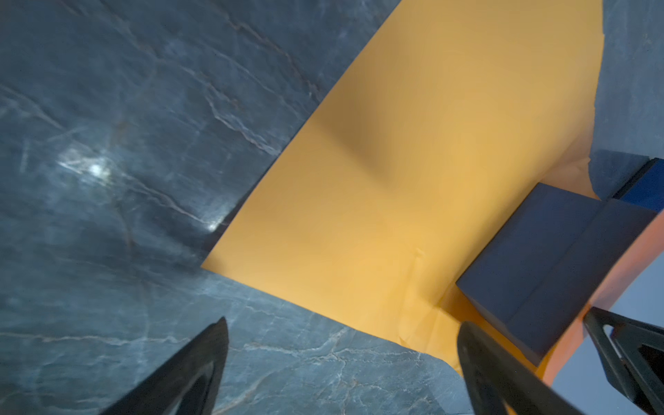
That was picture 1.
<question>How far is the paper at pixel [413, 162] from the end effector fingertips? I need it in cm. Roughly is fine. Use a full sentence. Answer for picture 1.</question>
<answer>The paper at pixel [413, 162] lies roughly 10 cm from the fingertips.</answer>
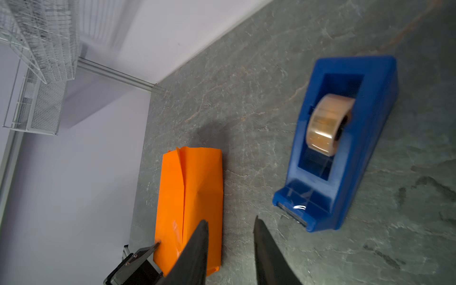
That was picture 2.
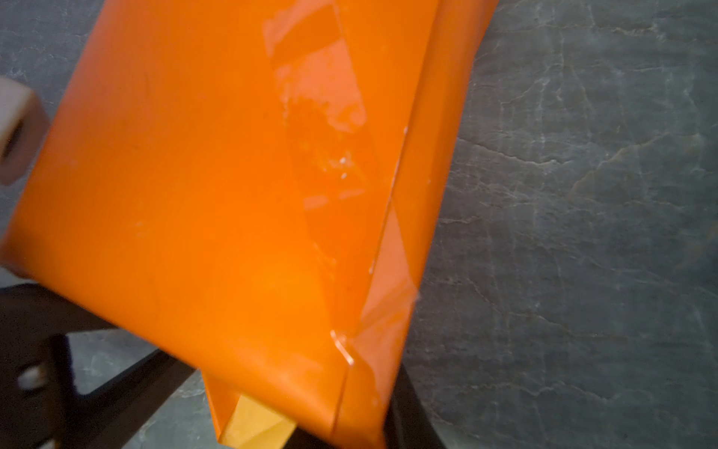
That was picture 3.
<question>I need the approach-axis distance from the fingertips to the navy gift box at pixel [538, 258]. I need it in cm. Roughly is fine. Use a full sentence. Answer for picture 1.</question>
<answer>Depth-wise, along the approach, the navy gift box at pixel [538, 258] lies in front of the fingers by 9 cm.</answer>
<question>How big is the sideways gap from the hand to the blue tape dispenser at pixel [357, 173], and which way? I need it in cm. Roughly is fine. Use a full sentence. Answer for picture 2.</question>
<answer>The TCP must translate sideways to align with the blue tape dispenser at pixel [357, 173], by 12 cm to the right.</answer>
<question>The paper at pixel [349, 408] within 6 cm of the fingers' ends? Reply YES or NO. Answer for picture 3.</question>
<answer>YES</answer>
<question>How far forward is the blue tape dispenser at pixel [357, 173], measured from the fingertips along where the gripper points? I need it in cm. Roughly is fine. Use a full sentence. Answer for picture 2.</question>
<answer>Depth-wise, along the approach, the blue tape dispenser at pixel [357, 173] lies in front of the fingers by 5 cm.</answer>
